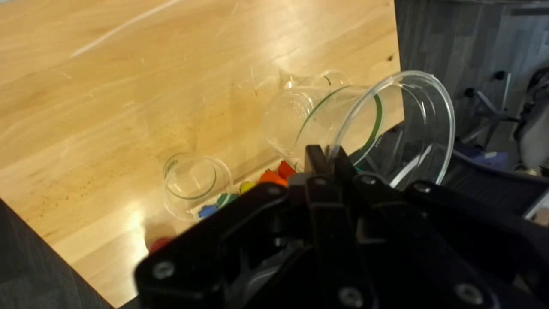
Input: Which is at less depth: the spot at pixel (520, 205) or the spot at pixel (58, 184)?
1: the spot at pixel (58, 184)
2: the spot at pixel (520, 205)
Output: 1
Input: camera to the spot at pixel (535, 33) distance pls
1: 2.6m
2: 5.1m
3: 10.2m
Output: 1
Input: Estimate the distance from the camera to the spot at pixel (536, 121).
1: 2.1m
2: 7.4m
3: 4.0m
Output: 1
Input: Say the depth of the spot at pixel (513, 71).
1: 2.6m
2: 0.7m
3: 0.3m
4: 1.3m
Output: 1
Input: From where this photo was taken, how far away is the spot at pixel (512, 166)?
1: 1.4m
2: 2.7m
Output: 2
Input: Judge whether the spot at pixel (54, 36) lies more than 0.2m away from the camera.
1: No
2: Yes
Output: 2
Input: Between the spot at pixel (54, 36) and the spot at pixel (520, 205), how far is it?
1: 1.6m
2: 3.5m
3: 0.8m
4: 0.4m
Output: 1
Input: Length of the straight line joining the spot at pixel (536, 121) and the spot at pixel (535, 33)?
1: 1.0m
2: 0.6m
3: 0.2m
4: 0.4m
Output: 1
